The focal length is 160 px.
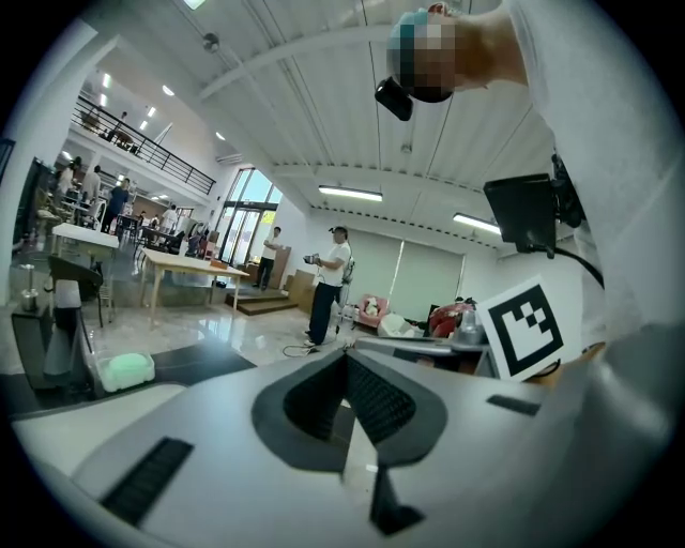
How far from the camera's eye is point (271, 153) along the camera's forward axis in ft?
7.559

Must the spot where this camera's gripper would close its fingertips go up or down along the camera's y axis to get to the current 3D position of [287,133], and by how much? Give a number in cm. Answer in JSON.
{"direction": "up", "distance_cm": 196.5}

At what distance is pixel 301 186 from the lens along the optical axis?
3.377m

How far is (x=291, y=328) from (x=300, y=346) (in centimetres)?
62.9

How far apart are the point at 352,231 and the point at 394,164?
2.292 m

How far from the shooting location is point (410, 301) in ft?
12.584

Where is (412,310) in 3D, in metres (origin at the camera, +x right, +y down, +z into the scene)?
(1.736, 0.946, 3.807)

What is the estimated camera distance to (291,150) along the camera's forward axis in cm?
216.9

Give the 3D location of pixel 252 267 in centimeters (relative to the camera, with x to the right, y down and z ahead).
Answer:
(-239.0, -16.2, 391.6)

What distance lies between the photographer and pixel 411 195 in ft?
8.626

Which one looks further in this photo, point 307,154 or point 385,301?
point 385,301

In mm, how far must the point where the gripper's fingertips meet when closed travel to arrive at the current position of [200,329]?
2304

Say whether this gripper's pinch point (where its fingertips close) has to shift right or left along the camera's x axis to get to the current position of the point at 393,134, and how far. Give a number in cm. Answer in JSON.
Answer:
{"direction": "right", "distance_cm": 57.6}

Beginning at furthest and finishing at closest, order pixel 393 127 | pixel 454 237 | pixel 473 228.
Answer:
pixel 454 237 → pixel 473 228 → pixel 393 127

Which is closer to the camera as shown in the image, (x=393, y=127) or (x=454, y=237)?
(x=393, y=127)

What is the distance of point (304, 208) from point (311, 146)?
2.246 metres

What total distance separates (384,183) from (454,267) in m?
2.871

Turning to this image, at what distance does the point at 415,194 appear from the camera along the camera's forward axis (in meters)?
2.548

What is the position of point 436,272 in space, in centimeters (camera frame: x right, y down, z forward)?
(234.0, -2.0, 374.5)

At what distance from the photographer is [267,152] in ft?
7.496

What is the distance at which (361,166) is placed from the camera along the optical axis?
225.1cm

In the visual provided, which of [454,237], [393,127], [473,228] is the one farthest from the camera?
[454,237]

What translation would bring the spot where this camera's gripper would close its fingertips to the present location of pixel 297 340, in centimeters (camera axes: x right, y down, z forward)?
(-67.8, 93.3, 209.1)

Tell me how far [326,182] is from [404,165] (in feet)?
5.153

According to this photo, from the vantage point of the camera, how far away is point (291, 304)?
3.808 metres

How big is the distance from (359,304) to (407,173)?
3.007 metres

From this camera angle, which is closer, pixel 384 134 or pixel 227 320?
pixel 384 134
